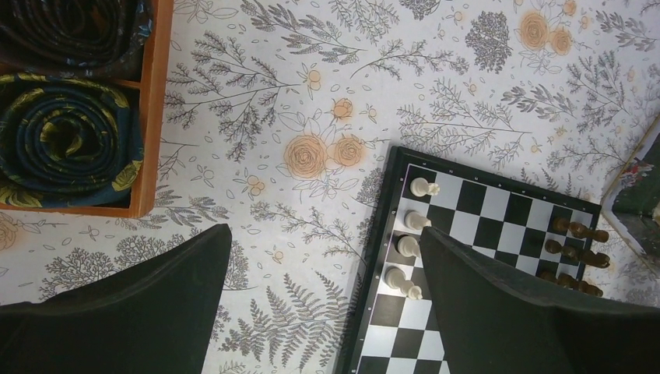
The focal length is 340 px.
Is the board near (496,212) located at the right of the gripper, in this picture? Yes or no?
yes
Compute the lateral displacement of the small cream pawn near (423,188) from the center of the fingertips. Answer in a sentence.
I need to move sideways to line up with the small cream pawn near (423,188), and the move is 9 cm right.
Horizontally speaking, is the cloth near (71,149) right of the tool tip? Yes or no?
no
